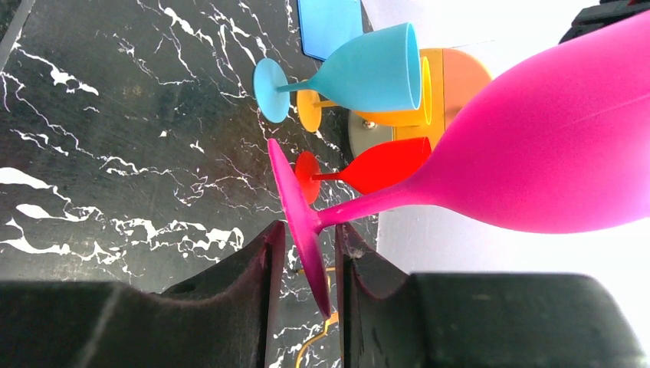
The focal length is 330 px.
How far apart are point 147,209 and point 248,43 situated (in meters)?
0.212

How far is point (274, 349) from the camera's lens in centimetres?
38.1

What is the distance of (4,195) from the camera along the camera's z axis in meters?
0.168

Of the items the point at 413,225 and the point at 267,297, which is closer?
the point at 267,297

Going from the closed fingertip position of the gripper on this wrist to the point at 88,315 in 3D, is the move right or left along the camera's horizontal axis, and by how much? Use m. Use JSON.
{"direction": "left", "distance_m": 0.016}

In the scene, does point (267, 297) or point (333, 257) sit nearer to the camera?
point (267, 297)

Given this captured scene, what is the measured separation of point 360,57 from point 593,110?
0.234m

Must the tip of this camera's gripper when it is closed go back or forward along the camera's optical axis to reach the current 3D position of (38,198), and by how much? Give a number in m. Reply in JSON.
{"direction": "forward", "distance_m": 0.032}

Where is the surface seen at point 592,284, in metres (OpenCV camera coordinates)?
(0.027, 0.010, 0.034)

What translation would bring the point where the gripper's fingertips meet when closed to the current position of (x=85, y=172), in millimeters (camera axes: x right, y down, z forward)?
(-141, -27, 54)

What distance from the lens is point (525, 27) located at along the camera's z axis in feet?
2.604

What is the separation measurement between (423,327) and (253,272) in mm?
62

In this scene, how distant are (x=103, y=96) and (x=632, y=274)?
0.836 meters

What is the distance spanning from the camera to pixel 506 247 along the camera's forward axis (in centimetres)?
69.2

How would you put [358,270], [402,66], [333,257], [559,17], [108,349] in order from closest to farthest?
1. [108,349]
2. [358,270]
3. [402,66]
4. [333,257]
5. [559,17]

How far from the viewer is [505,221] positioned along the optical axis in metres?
0.131

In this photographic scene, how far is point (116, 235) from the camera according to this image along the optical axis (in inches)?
8.65

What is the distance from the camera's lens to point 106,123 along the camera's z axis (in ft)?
0.708

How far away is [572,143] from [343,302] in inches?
3.72

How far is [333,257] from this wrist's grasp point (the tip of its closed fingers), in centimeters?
40.8

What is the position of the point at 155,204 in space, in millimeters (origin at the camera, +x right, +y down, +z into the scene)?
(-127, 13, 247)

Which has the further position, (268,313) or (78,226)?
(78,226)

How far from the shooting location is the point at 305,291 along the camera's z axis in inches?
17.82

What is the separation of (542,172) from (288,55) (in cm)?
37.8

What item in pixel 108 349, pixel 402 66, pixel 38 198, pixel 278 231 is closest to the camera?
pixel 108 349

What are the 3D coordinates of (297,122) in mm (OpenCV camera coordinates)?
(-38, -88, 447)

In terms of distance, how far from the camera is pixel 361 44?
315mm
